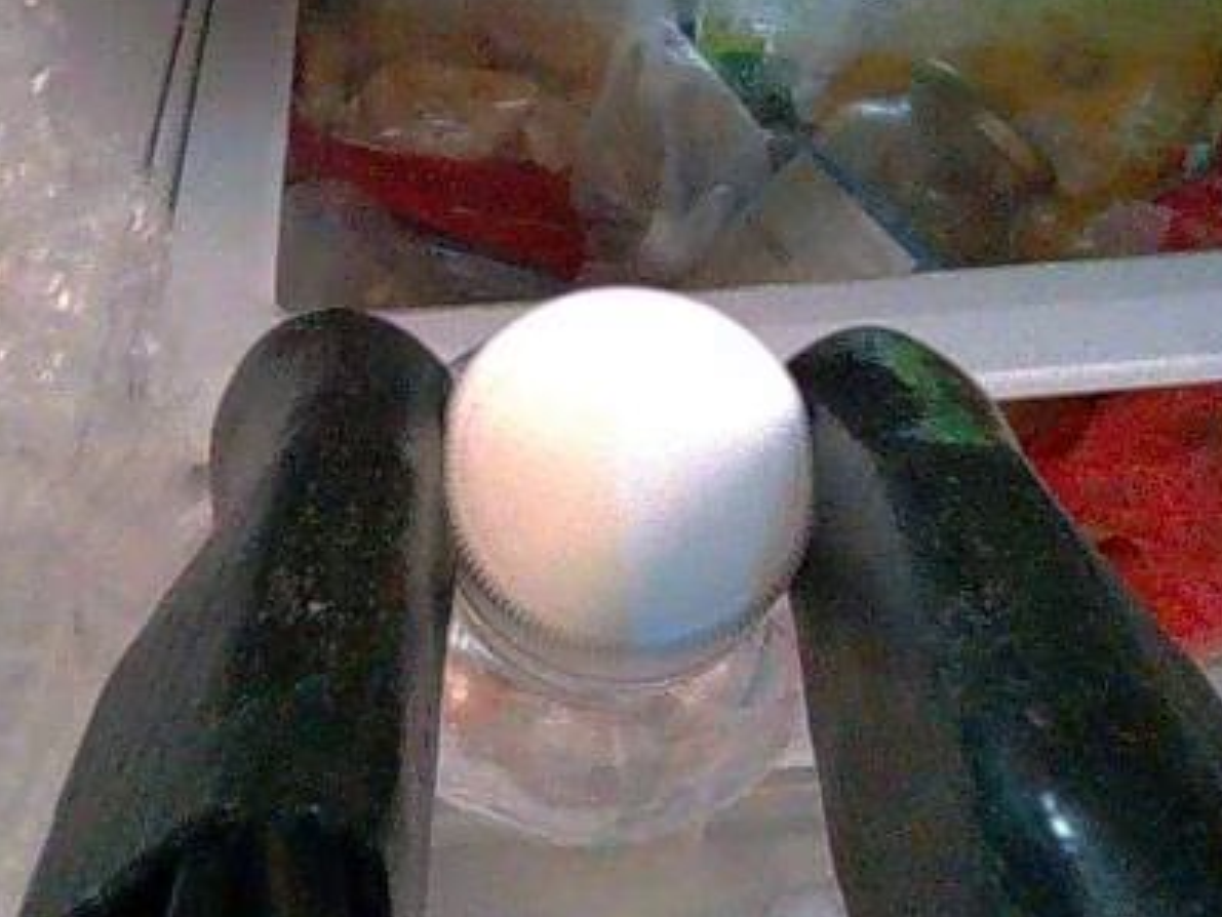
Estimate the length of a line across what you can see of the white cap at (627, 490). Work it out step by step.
Actual size ≈ 2.8 cm
Edge pixels: (627, 290), (627, 678)
Size in pixels = 678 - 290 = 388 px
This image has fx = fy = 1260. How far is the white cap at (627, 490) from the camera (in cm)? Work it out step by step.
Depth = focal length * actual size / size in pixels = 1260 * 2.8 / 388 = 9.1 cm
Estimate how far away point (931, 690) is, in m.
0.07
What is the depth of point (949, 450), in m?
0.08
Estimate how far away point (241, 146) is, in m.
0.34
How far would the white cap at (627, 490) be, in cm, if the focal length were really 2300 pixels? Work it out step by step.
Depth = focal length * actual size / size in pixels = 2300 * 2.8 / 388 = 16.6 cm
